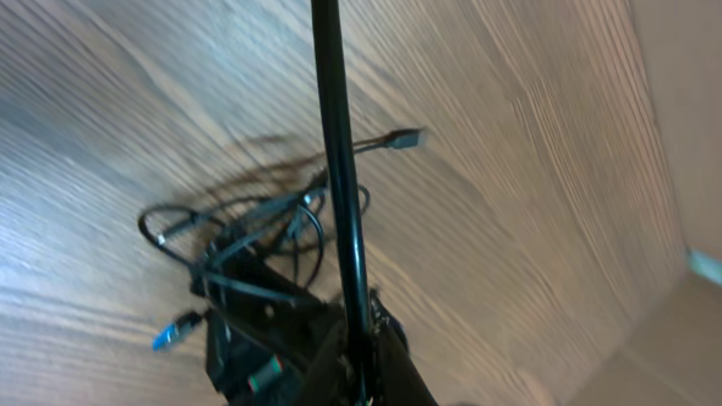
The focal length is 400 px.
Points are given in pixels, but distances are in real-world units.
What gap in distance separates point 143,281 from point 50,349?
82 mm

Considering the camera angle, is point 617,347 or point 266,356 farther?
point 617,347

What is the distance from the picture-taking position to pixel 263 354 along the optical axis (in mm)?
214

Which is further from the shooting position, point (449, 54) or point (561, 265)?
point (561, 265)

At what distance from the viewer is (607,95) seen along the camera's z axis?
0.462 m

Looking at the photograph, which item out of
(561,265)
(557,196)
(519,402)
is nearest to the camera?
(557,196)

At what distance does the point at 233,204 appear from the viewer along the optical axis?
1.043 feet

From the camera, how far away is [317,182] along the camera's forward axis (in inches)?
13.47

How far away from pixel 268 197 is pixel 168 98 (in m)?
0.105

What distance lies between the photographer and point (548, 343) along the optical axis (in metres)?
0.653

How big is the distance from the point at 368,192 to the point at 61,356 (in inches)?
10.93

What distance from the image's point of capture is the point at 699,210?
61.1cm

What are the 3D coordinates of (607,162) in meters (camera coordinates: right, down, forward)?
(0.326, -0.054, 0.517)

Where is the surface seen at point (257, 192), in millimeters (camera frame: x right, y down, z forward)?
(-83, -8, 322)

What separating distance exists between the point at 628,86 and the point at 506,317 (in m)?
0.340

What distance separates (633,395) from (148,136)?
35.59 inches

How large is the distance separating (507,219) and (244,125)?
1.069 ft

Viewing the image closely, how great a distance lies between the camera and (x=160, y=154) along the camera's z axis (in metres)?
0.280

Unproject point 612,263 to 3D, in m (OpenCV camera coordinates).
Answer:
(0.411, 0.099, 0.639)

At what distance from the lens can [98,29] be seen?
0.775 feet

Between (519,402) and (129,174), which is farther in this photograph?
(519,402)

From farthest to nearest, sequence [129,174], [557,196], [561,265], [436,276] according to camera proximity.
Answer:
[561,265], [557,196], [436,276], [129,174]

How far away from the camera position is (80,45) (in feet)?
0.773
